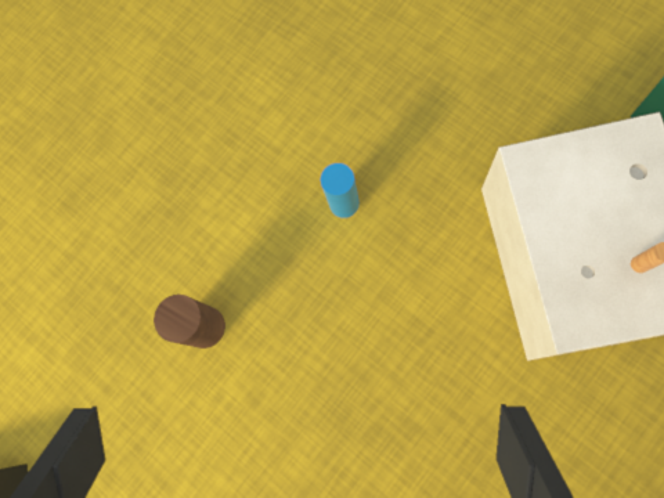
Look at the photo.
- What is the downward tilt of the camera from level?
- 75°
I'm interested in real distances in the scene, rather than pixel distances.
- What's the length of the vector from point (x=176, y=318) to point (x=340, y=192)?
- 0.12 meters
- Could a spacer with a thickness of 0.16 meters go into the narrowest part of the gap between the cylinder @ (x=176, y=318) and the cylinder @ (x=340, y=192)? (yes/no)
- no
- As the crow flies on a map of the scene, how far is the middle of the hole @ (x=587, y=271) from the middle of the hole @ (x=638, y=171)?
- 0.06 meters
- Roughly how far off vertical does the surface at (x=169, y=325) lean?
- 90°
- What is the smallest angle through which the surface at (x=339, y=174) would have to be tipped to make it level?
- 0°
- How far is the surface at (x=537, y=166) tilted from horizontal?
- 0°
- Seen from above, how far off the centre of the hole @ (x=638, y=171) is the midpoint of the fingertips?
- 0.19 meters
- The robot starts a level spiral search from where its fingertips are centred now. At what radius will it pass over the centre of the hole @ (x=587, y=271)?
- 0.14 meters
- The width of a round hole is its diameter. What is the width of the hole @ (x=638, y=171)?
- 0.01 meters
